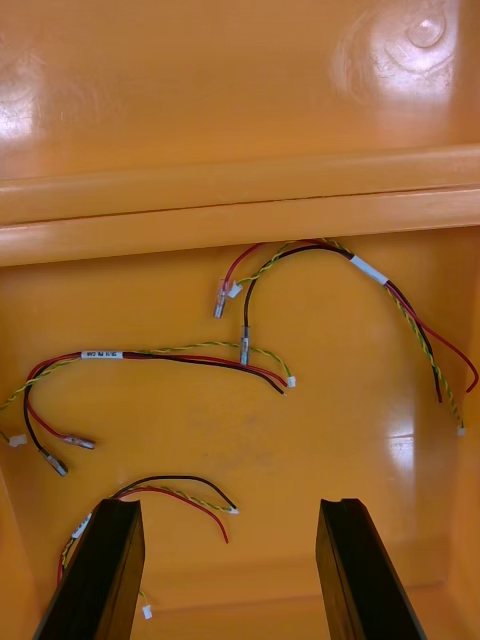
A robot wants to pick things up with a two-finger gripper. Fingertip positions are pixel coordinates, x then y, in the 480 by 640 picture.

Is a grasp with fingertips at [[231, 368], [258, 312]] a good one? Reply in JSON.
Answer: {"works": false, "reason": "slips"}

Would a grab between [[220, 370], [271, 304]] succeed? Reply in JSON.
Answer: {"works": false, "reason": "slips"}

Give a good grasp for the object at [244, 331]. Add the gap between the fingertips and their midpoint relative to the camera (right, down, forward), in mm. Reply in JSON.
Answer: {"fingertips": [[202, 332], [286, 343]], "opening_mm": 49, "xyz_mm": [8, 10, 229]}

